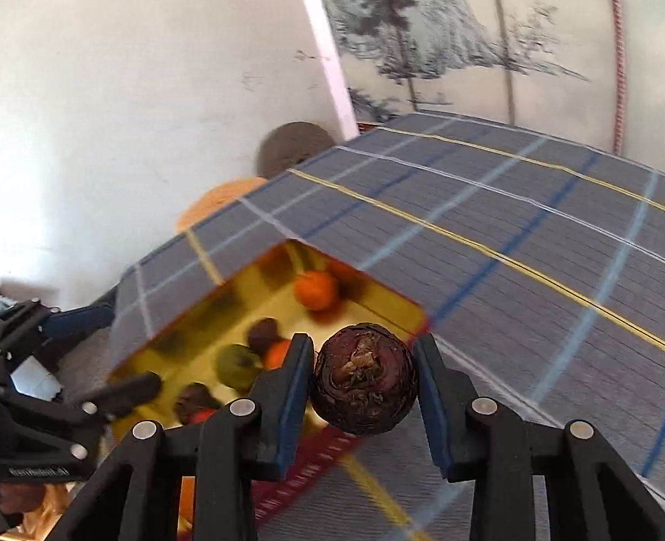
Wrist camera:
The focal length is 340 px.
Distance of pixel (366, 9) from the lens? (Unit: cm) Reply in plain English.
From where the picture was taken, pixel (366, 9) is about 116.0 cm away.
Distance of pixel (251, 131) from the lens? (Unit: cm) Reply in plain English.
From where the picture was taken, pixel (251, 131) is about 161.0 cm away.
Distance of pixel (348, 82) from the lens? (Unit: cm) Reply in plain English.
From where the picture was taken, pixel (348, 82) is about 161.6 cm away.
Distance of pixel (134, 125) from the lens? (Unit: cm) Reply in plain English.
From where the picture was taken, pixel (134, 125) is about 128.4 cm away.
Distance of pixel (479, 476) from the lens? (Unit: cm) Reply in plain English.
From where the picture was taken, pixel (479, 476) is about 6.3 cm away.
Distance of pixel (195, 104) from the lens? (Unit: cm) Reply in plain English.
From where the picture was taken, pixel (195, 104) is about 139.9 cm away.
